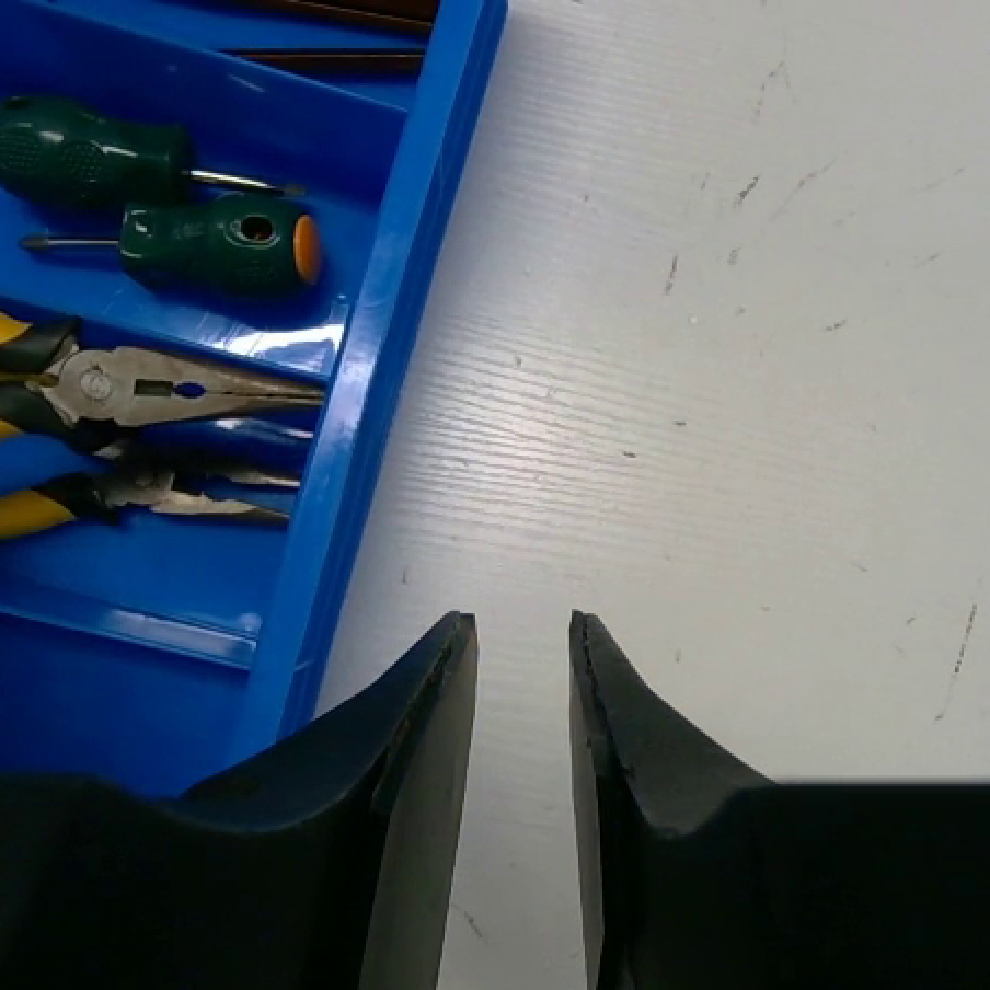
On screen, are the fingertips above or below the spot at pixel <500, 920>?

above

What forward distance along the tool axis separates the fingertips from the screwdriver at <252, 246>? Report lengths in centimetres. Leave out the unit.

15.1

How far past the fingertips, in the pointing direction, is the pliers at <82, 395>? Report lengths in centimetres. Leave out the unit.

8.8

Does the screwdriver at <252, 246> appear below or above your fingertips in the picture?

above

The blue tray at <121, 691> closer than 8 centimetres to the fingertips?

no

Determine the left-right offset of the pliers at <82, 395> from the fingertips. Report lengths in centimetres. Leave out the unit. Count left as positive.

+11.9

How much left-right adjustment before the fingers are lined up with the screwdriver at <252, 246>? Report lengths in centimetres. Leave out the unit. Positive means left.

+8.7

